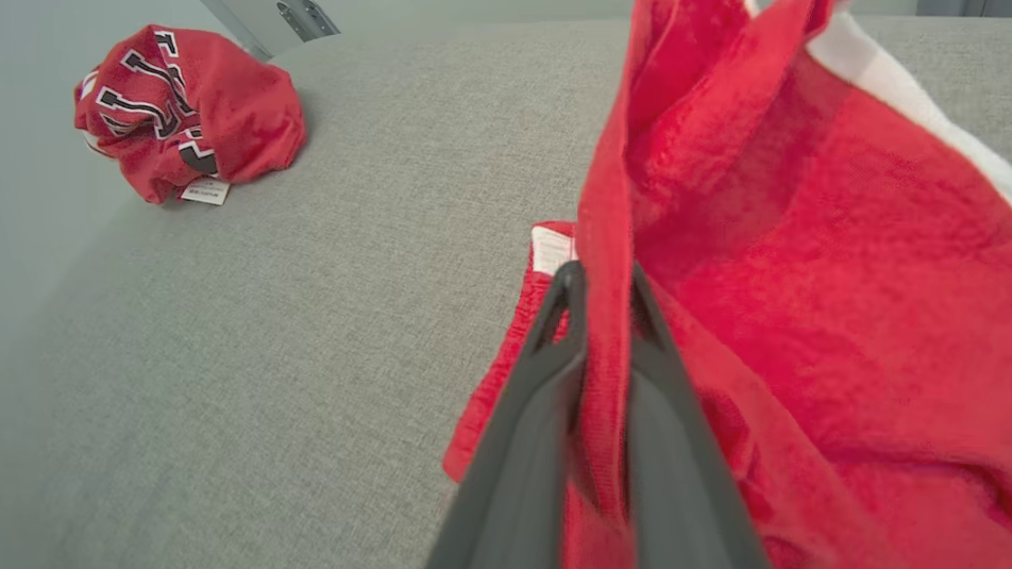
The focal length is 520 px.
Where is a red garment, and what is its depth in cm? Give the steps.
Position in the image: (187, 110)
Edges: (82, 132), (289, 80)
Size in the image = √((289 − 82)² + (132 − 80)²) = 213 px
True size ≈ 14.0 cm
Distance = focal length × true size / size in the image = 520 × 14.0 / 213 = 34.2 cm
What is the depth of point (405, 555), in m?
0.179
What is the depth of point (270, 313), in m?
0.270
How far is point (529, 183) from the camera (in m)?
0.259
